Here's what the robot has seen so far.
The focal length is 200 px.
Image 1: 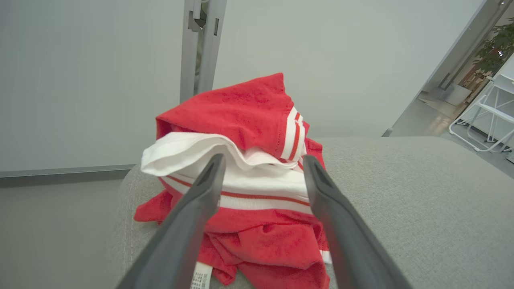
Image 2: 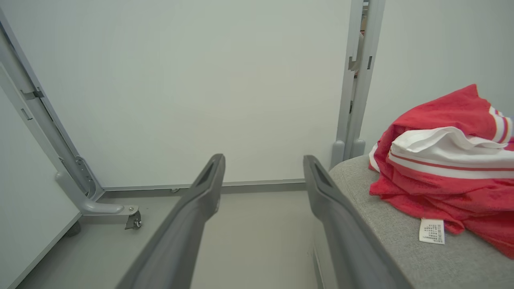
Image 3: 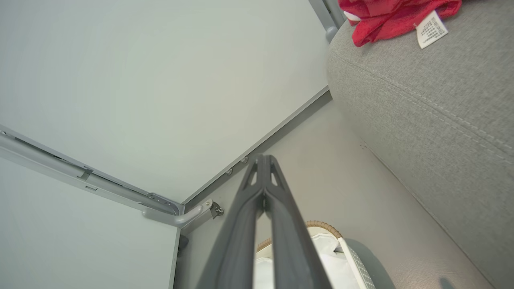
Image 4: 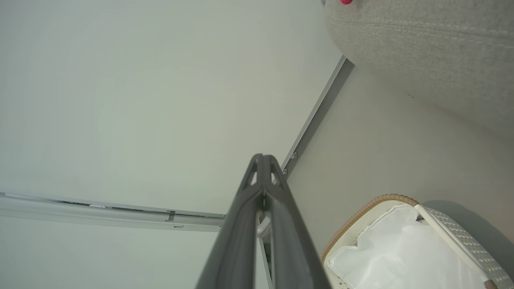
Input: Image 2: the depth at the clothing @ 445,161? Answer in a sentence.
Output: The distance between the lens and the clothing @ 445,161 is 21.2 cm.
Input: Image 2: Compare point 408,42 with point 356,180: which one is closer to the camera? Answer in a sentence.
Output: Comparing point 408,42 and point 356,180, the smaller distance from the camera belongs to point 356,180.
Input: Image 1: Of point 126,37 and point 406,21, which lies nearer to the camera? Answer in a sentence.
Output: From the camera's viewpoint, the closer of point 126,37 and point 406,21 is point 126,37.
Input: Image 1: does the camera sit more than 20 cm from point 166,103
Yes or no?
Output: yes
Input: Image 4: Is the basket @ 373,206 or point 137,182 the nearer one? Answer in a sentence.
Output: Comparing the basket @ 373,206 and point 137,182, the smaller distance from the camera belongs to the basket @ 373,206.
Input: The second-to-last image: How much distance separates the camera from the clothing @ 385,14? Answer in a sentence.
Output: The z-distance from the camera to the clothing @ 385,14 is 21.7 cm.
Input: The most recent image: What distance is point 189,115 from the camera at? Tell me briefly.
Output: In camera coordinates, point 189,115 has a depth of 64.4 cm.
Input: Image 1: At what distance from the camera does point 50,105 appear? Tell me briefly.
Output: The distance from the camera to point 50,105 is 38.9 cm.
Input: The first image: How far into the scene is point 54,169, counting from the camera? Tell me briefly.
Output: The camera sees point 54,169 at a depth of 48.1 cm.
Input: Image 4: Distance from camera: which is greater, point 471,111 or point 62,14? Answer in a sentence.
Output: Depth comparison of point 471,111 and point 62,14: the farther is point 62,14.
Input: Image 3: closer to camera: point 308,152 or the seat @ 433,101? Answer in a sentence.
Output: Between point 308,152 and the seat @ 433,101, the one more in the foreground is the seat @ 433,101.
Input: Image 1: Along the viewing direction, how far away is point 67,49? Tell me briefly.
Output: The distance from the camera to point 67,49 is 34.5 cm.
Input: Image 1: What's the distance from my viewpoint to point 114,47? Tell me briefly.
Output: Point 114,47 is at a depth of 37.2 cm.
